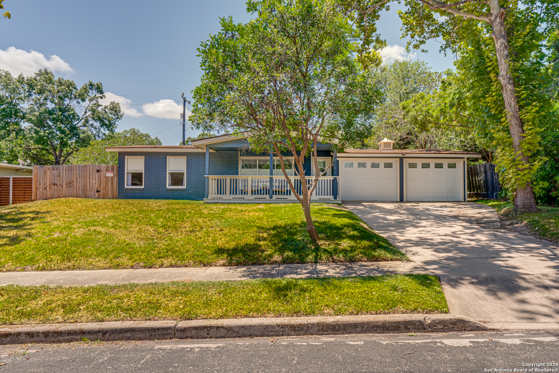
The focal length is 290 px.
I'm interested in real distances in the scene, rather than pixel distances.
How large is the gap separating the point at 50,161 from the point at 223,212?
34454mm

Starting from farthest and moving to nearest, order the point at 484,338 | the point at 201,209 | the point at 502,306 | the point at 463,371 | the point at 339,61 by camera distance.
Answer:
the point at 201,209 → the point at 339,61 → the point at 502,306 → the point at 484,338 → the point at 463,371

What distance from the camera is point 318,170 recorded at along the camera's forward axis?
7.09 meters

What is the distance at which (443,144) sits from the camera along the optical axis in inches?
882

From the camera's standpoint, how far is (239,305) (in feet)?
12.5

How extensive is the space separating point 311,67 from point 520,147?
24.2 feet

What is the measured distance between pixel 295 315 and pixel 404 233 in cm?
588

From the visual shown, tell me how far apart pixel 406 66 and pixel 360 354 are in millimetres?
31741

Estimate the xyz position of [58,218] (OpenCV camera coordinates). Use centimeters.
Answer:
(-717, 103, 945)

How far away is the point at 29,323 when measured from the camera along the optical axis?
3516 mm

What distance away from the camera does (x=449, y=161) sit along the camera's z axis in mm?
15977

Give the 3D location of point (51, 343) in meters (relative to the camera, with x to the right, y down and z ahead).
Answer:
(-2.62, 1.80, 3.34)

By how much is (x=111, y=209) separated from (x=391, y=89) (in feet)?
87.7

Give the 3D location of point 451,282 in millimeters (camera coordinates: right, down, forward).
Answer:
(2749, 1529, 4637)

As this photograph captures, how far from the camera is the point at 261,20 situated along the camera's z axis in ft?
20.1

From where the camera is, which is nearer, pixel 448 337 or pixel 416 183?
pixel 448 337

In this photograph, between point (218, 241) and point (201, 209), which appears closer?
point (218, 241)

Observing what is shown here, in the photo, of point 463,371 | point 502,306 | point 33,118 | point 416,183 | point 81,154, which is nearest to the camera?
point 463,371

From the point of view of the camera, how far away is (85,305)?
3893mm

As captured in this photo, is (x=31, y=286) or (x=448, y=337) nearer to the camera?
(x=448, y=337)

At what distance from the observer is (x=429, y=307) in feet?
12.1

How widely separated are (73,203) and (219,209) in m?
6.84

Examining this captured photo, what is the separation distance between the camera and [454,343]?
3172 mm
